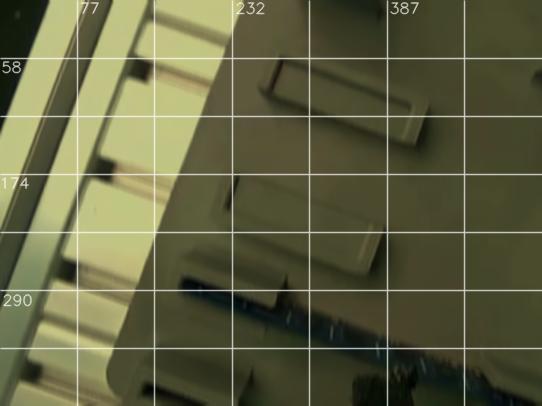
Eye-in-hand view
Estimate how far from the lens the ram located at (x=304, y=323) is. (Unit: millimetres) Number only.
192
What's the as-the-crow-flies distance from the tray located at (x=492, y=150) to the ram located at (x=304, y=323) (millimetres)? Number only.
90
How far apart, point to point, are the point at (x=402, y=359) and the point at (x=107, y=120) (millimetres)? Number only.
136
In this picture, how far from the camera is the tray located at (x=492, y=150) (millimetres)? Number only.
200
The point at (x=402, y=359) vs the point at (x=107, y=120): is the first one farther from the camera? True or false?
false
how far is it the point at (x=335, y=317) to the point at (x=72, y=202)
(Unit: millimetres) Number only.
106
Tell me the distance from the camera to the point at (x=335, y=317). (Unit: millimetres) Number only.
208
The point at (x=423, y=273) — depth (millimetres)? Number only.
204
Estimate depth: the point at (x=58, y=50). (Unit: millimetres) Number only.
222
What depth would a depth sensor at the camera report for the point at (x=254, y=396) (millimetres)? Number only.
213
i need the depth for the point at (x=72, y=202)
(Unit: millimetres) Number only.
224
